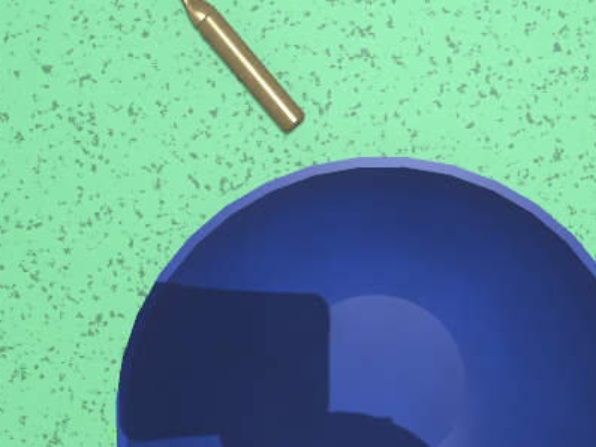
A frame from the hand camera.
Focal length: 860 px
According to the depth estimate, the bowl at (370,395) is 31.3 cm from the camera.
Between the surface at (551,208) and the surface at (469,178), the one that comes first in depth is the surface at (469,178).
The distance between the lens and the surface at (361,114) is 31.3 cm.
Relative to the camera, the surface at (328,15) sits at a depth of 31.1 cm.
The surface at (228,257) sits 28.4 cm from the camera.
